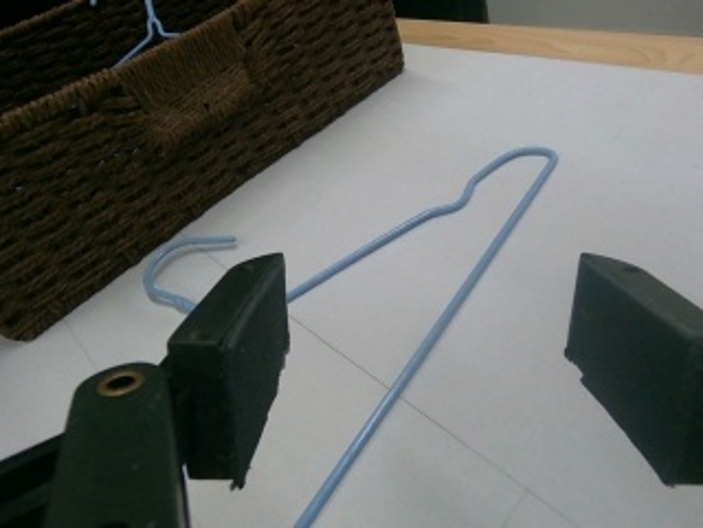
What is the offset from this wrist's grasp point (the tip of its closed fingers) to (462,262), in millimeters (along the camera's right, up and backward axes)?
(43, 7, -142)

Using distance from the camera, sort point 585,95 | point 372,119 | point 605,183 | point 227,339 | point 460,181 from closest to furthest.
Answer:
point 227,339 → point 605,183 → point 460,181 → point 585,95 → point 372,119

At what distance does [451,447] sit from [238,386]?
0.137 meters

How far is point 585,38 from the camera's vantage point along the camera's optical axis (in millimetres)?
423

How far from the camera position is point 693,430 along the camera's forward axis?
68 mm

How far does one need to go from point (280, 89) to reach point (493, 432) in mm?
291

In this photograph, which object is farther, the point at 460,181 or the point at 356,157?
the point at 356,157

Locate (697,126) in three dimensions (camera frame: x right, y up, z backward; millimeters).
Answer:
(208, 83, -271)

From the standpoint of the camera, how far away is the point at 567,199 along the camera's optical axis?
0.860 feet

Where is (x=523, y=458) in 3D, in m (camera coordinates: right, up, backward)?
(0.065, -0.073, -0.176)

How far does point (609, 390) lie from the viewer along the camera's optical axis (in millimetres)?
87

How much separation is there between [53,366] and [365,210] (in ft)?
0.684

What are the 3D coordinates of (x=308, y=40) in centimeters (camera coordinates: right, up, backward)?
(-3.2, 16.9, -36.3)

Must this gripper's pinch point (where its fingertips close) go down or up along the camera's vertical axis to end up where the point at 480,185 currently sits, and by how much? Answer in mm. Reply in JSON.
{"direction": "up", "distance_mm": 55}

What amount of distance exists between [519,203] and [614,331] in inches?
7.74

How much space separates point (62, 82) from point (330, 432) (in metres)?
0.471

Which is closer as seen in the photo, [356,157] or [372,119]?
[356,157]

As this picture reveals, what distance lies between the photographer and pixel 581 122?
12.07 inches

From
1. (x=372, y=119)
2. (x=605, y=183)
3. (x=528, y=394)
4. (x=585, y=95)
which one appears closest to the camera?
(x=528, y=394)

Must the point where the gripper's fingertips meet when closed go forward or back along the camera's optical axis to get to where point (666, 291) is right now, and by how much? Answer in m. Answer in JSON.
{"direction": "back", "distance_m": 0.032}

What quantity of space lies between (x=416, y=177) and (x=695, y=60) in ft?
0.822

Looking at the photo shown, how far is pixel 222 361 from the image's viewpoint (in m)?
0.071

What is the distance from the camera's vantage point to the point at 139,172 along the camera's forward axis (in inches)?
12.78

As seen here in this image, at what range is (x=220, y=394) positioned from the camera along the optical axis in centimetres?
7.2

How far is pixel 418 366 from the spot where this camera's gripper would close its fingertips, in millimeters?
114

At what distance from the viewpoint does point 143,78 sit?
0.972ft

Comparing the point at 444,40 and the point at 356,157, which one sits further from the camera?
the point at 444,40
